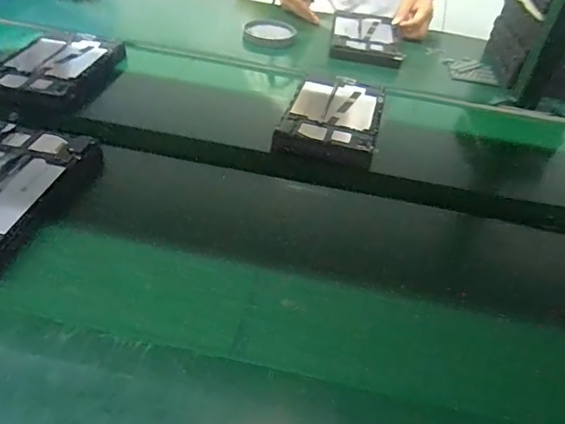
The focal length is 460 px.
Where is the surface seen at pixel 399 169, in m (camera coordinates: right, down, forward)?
(0.331, -0.119, 1.305)

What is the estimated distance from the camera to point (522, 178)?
3.529 ft

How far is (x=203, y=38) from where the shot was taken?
4.482ft

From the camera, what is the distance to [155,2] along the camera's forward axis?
1236mm

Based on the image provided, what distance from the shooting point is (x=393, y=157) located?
131.8 cm

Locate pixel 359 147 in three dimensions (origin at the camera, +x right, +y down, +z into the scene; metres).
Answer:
(0.112, -0.094, 0.676)

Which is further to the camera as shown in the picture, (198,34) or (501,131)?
(198,34)

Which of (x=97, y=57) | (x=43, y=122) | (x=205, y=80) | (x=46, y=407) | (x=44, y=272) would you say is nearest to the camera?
(x=46, y=407)

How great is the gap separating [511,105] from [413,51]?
0.27 metres

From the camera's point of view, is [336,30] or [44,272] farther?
[336,30]

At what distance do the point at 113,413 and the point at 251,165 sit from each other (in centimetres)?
42.0

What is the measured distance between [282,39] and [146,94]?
31.7 centimetres

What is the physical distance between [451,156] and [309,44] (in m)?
0.46

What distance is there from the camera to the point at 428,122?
124.6 cm

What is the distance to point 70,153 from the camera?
60.6 centimetres

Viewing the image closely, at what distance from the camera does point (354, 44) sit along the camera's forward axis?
981 mm

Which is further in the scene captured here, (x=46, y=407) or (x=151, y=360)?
(x=151, y=360)

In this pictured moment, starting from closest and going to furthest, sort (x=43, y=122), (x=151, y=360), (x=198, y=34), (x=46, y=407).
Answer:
(x=46, y=407) < (x=151, y=360) < (x=43, y=122) < (x=198, y=34)

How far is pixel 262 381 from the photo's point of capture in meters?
0.41

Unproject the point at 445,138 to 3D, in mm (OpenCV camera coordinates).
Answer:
(425, -193, 1208)

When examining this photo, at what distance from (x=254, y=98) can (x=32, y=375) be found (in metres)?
0.81

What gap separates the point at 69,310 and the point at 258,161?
35.8 cm

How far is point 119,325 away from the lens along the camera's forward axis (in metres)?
0.45
